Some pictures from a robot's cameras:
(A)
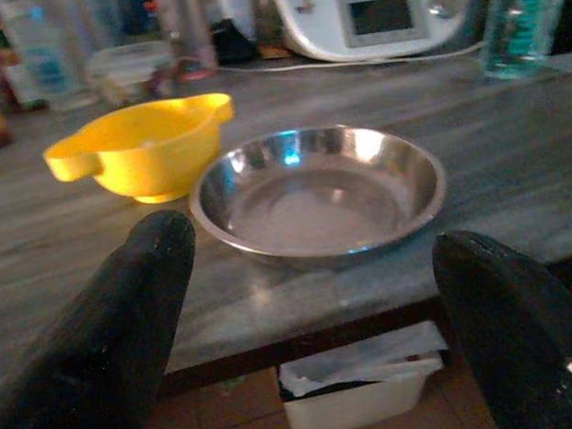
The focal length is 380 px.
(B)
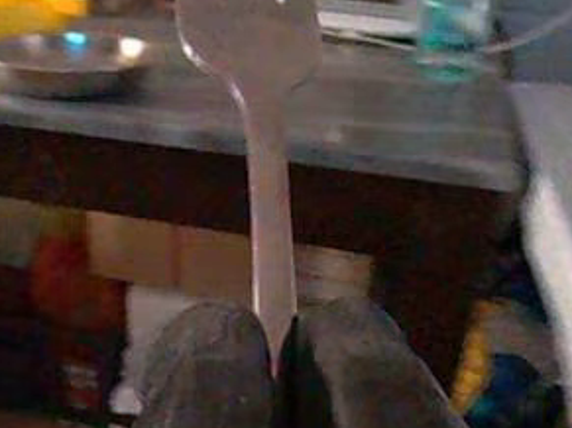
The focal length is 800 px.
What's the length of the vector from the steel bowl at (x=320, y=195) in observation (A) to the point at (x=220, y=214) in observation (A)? Roughly 7.4 cm.
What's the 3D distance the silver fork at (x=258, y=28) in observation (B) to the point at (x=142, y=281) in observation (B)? The distance is about 109.0 cm.
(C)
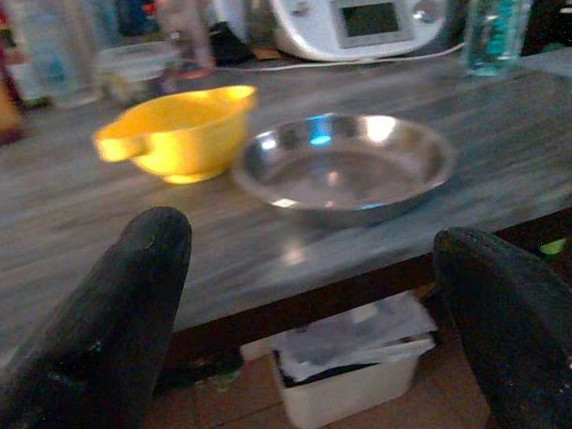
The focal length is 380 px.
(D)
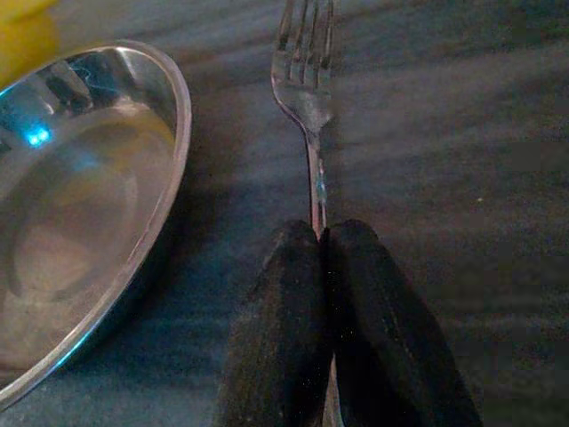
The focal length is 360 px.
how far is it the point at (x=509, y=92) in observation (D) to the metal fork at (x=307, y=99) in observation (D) It comes to 6.6 cm.
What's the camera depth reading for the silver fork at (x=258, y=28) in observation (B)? 13.7 cm.
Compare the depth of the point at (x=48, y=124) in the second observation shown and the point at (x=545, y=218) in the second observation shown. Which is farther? It's the point at (x=48, y=124) in the second observation shown.
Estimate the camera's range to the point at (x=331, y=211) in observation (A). Approximately 25.7 cm.
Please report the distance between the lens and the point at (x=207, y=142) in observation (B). About 60.8 cm.
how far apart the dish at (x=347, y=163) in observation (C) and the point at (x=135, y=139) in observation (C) About 16.6 cm, straight-line.
